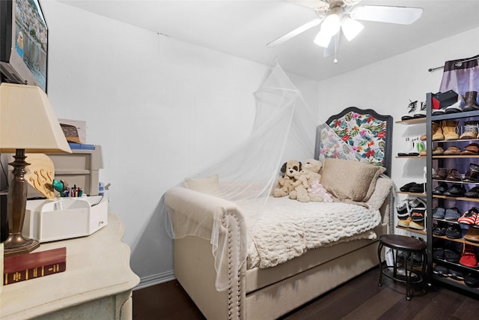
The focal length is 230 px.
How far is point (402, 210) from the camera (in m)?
2.44
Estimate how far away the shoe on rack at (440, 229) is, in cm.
212.7
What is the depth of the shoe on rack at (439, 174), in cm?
213.7
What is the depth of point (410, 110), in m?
2.56
